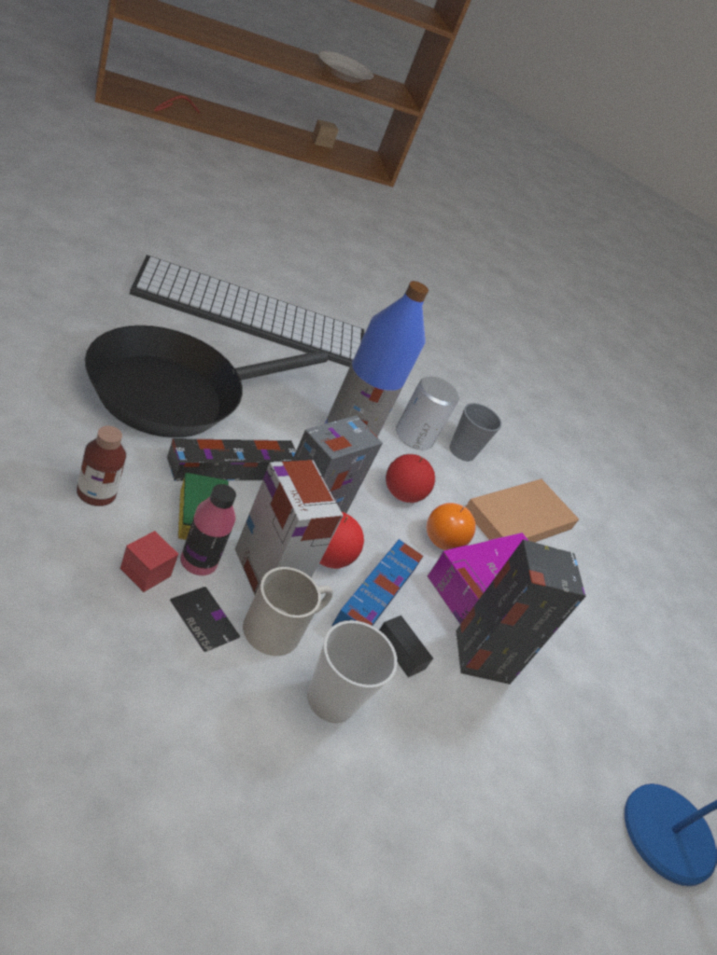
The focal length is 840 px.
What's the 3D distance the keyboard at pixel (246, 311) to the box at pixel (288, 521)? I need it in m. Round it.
0.7
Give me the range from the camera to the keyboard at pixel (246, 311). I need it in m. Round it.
1.5
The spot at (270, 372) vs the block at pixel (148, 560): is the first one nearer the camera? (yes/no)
no
